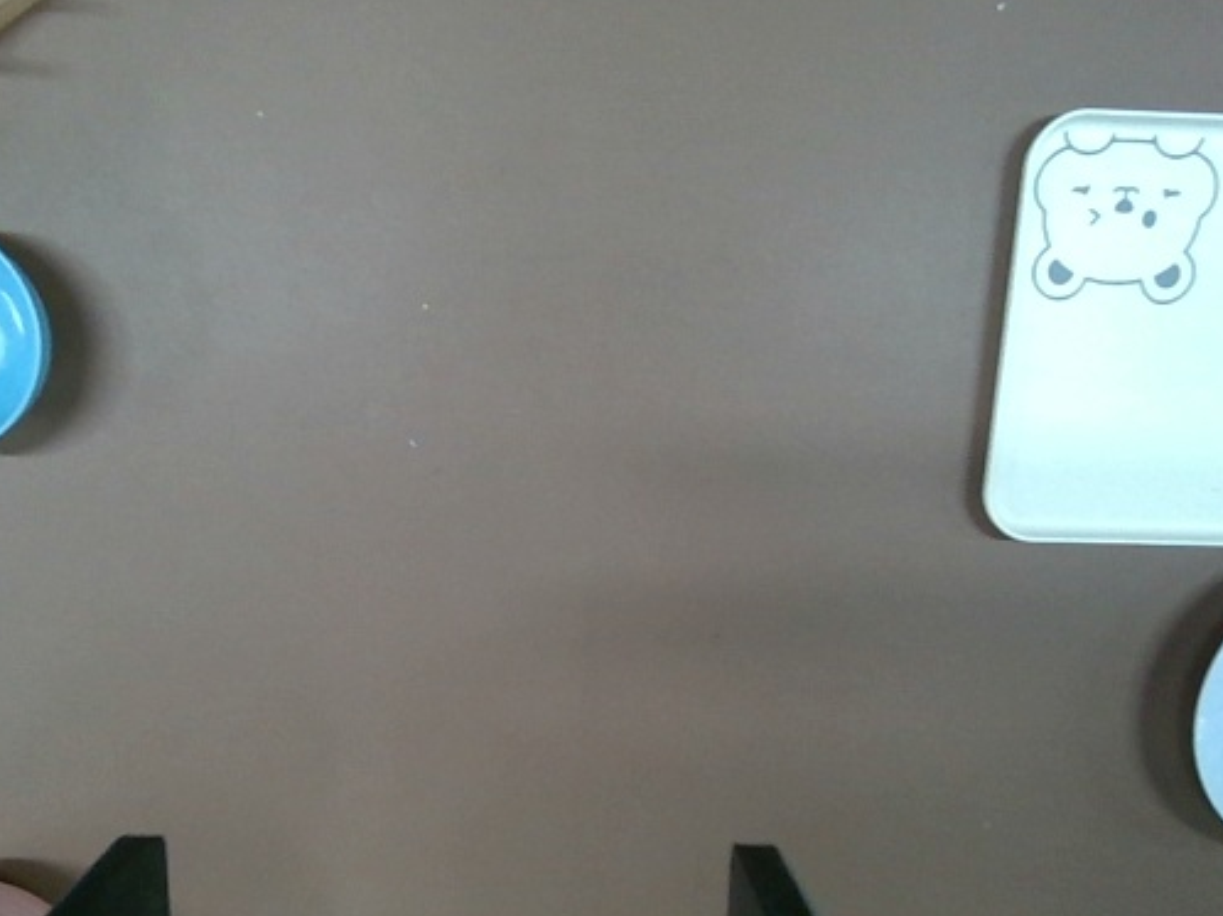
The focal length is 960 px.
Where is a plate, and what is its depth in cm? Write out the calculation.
Location: (1138, 430)
Opposite edges: (1135, 540), (1145, 113)
Size in pixels = sqrt((1145 - 1135)^2 + (540 - 113)^2) = 427 px
Physical size ≈ 26.8 cm
Distance = focal length * physical size / size in pixels = 960 * 26.8 / 427 = 60.3 cm
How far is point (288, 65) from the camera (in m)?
0.564
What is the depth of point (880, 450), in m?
0.616
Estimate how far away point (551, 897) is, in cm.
66.9
